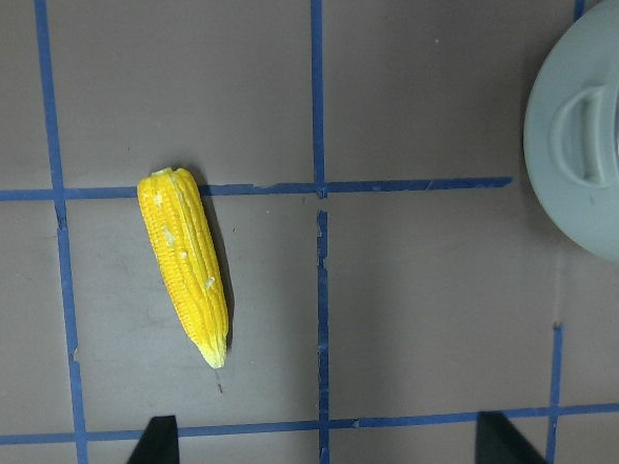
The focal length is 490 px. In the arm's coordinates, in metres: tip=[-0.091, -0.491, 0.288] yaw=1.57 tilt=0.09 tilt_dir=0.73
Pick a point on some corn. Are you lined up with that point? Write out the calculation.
Corn: pixel (173, 214)
Spot straight below the gripper: (278, 255)
Error right in the picture ~ -0.089 m
Error up in the picture ~ 0.046 m
Picture right, in the arm's axes = (cos(yaw), sin(yaw)) = (cos(1.57), sin(1.57)) = (0.001, 1.000)
Picture up, in the arm's axes = (-sin(yaw), cos(yaw)) = (-1.000, 0.001)
Move = error right * picture right + error up * picture up = -0.089 * (0.001, 1.000) + 0.046 * (-1.000, 0.001) = (-0.046, -0.089) m
Goal = tip + move = (-0.091, -0.491) + (-0.046, -0.089) = (-0.137, -0.580) m
Distance to move = sqrt((-0.046)**2 + (-0.089)**2) = 0.100 m
Lined up (within 0.02 m)? 0.100 >= 0.02, so no
